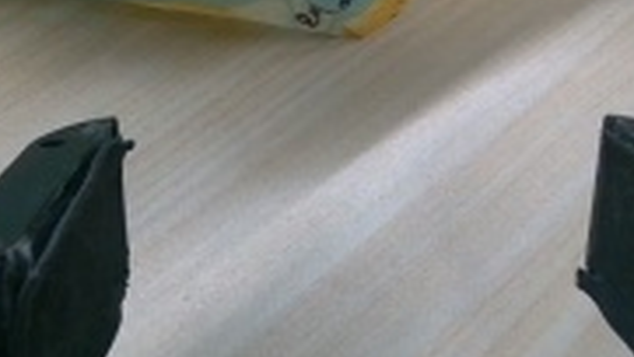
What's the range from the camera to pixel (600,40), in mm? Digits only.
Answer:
163
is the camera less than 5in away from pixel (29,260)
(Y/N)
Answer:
Y
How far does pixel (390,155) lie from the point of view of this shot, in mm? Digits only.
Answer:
148
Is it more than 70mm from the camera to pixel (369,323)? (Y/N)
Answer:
Y
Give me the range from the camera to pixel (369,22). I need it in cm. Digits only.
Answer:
15.0
